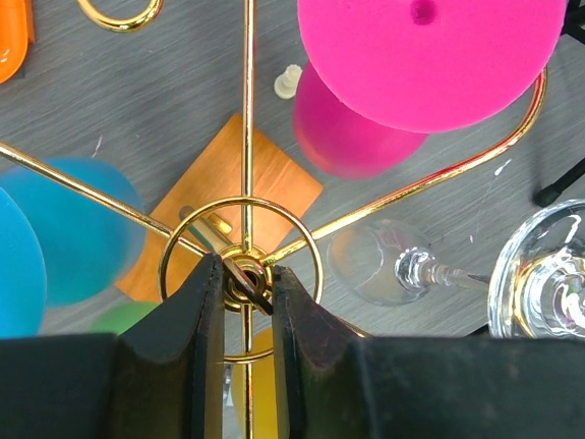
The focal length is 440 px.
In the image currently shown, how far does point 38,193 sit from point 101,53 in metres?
0.30

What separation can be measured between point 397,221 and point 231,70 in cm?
24.4

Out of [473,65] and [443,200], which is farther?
[443,200]

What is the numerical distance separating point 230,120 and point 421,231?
0.24m

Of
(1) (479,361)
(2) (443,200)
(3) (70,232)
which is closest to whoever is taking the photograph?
(1) (479,361)

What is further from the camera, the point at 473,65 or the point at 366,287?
the point at 366,287

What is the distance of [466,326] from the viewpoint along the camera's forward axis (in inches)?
20.41

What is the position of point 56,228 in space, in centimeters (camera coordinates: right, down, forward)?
(-10.8, 0.4, 19.2)

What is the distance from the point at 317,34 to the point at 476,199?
0.43m

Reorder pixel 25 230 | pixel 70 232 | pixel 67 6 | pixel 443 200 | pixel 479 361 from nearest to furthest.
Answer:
pixel 479 361 → pixel 25 230 → pixel 70 232 → pixel 67 6 → pixel 443 200

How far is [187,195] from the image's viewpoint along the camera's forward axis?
43.8 centimetres

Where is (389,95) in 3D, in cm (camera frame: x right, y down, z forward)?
(2.9, -3.8, 13.7)

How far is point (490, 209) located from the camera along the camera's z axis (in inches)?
20.45

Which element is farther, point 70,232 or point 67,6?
point 67,6

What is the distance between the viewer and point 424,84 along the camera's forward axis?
0.14 m

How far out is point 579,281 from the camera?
0.487 ft

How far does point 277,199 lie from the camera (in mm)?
454

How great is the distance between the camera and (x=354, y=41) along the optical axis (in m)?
0.14

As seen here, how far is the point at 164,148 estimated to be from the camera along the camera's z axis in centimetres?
45.1

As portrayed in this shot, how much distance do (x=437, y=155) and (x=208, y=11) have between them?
0.970 feet

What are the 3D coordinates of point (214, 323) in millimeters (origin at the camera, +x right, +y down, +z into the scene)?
(-16, 22, 91)

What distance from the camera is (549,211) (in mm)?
143

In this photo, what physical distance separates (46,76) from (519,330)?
465mm
